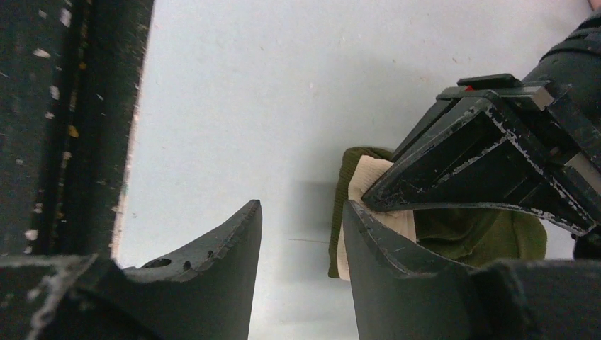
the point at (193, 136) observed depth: 17.0cm
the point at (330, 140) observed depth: 20.4cm
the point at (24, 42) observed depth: 13.8cm
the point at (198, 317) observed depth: 6.2cm
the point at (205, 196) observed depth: 17.2cm
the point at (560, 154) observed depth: 15.3cm
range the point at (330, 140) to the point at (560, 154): 12.4cm
